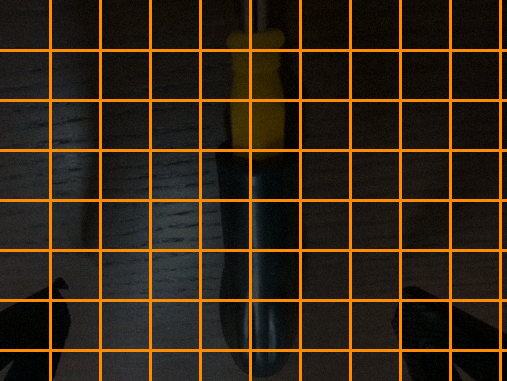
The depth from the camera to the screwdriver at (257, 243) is 8 centimeters.
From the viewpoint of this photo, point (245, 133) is 7 centimeters away.
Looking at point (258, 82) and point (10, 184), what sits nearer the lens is point (258, 82).
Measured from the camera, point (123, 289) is 11 centimeters away.
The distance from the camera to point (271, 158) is 7 centimeters.
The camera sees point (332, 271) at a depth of 11 centimeters.
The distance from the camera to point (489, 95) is 8 centimeters.
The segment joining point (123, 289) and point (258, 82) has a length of 8 centimeters.
